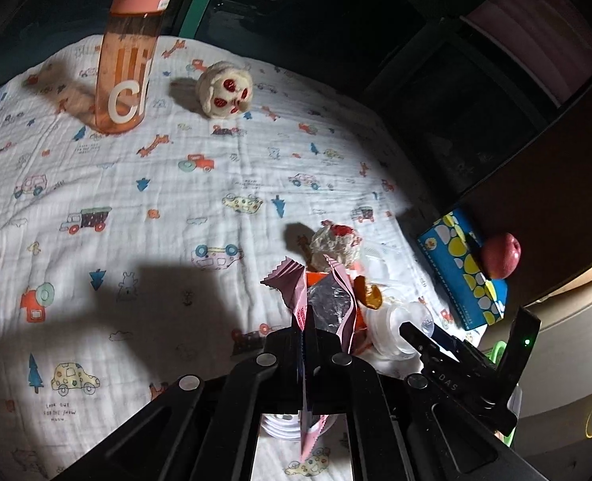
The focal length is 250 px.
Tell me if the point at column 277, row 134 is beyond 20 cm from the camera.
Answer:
Yes.
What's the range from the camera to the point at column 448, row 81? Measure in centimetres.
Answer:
Around 51.7 cm.
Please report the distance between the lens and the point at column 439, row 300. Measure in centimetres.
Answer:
Around 36.7 cm.
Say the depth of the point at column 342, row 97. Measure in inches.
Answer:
Around 23.8 in.
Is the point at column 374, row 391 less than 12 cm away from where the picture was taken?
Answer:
Yes.
